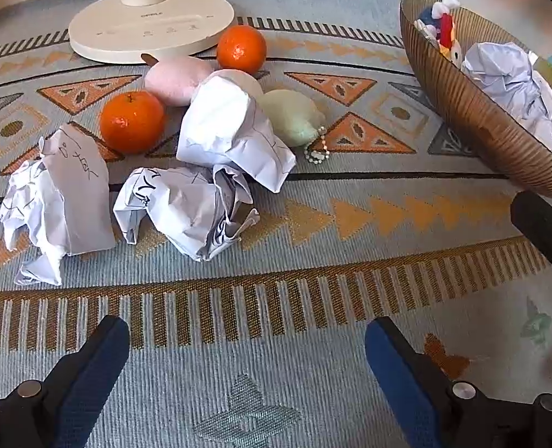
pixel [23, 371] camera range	11.1cm
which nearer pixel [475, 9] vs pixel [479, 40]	pixel [479, 40]
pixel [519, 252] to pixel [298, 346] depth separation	6.0cm
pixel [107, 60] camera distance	22.0cm
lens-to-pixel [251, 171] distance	14.9cm
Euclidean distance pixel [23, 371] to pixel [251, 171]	14.2cm
